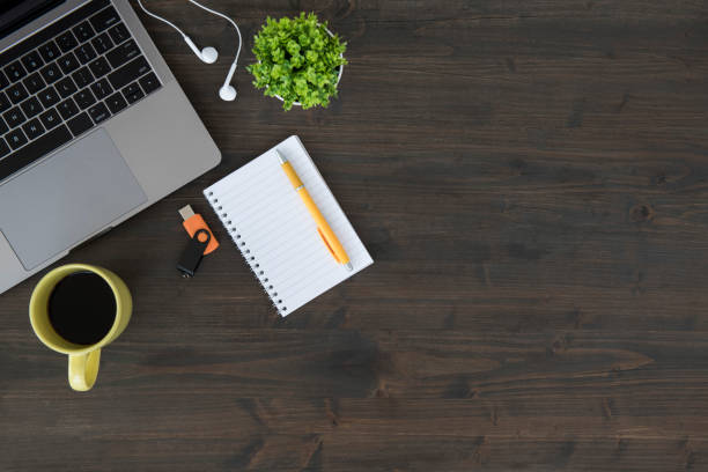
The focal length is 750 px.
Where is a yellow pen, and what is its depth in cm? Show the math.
Location: (316, 215)
Edge pixels: (275, 149), (349, 270)
Size in pixels = √((349 - 275)² + (270 - 149)²) = 142 px
Real size ≈ 13.8 cm
Distance = focal length × real size / size in pixels = 750 × 13.8 / 142 = 72.9 cm
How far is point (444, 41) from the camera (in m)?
0.750
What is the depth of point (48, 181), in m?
0.709
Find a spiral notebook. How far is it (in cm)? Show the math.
Location: (285, 227)
Edge pixels: (245, 164), (324, 292)
Size in pixels = √((324 - 245)² + (292 - 164)²) = 150 px
Real size ≈ 14.9 cm
Distance = focal length × real size / size in pixels = 750 × 14.9 / 150 = 74.5 cm
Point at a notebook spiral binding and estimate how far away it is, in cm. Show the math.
Location: (246, 255)
Edge pixels: (208, 192), (284, 315)
Size in pixels = √((284 - 208)² + (315 - 192)²) = 145 px
Real size ≈ 14.3 cm
Distance = focal length × real size / size in pixels = 750 × 14.3 / 145 = 74.0 cm
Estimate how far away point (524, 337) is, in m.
0.765
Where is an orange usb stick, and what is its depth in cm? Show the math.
Location: (197, 226)
Edge pixels: (182, 208), (214, 250)
Size in pixels = √((214 - 182)² + (250 - 208)²) = 53 px
Real size ≈ 5.2 cm
Distance = focal length × real size / size in pixels = 750 × 5.2 / 53 = 73.6 cm
